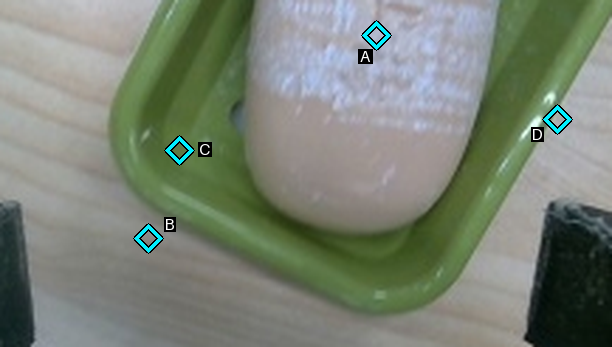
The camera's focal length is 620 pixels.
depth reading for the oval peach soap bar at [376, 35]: 0.135 m
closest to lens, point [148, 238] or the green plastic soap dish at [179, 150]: the green plastic soap dish at [179, 150]
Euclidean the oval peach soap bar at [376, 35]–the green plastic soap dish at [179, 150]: 0.052 m
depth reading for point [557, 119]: 0.190 m
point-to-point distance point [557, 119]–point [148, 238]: 0.126 m
